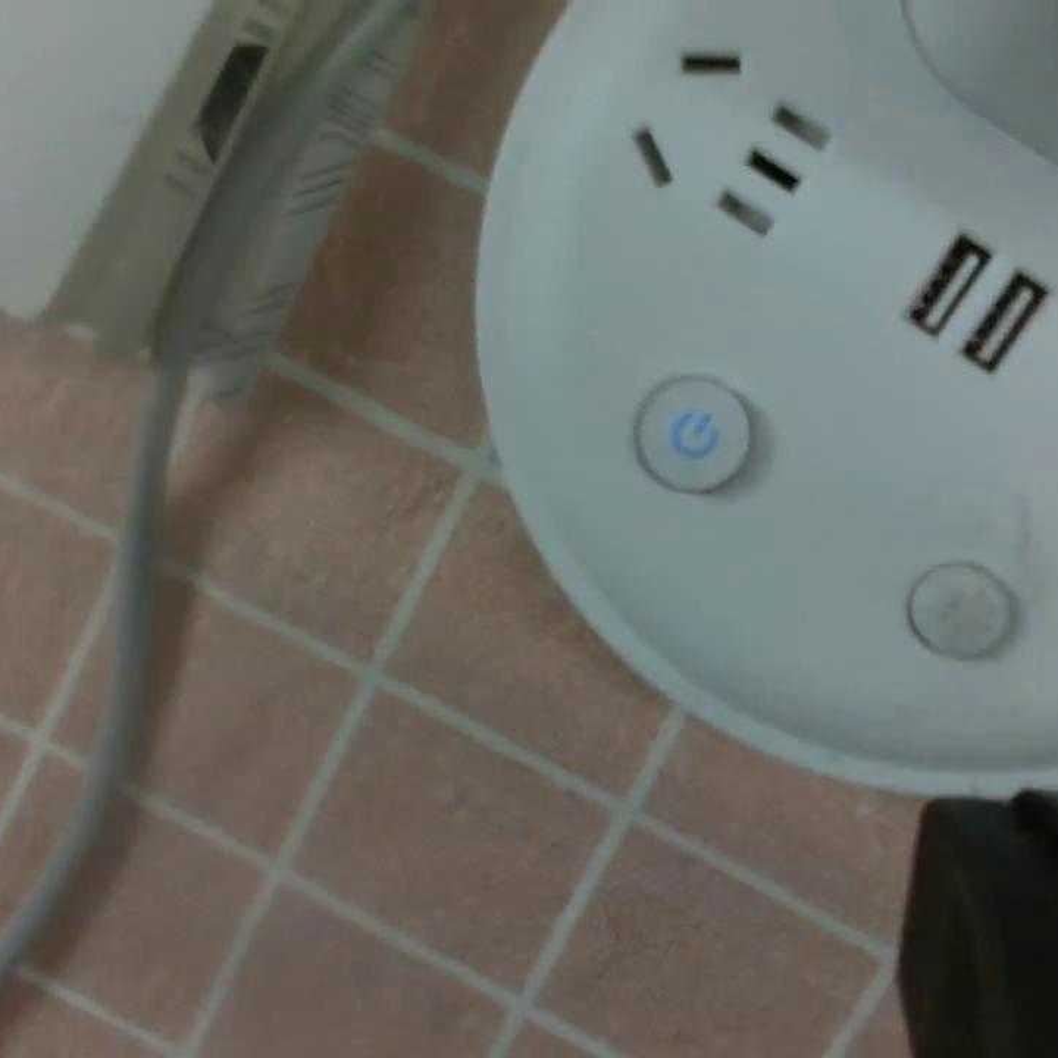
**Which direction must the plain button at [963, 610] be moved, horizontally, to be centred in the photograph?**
Left.

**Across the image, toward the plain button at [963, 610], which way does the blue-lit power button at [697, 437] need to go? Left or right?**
Right.

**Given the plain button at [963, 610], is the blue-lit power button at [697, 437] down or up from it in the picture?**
Up.

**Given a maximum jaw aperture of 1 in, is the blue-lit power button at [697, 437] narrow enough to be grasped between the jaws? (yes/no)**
Yes.

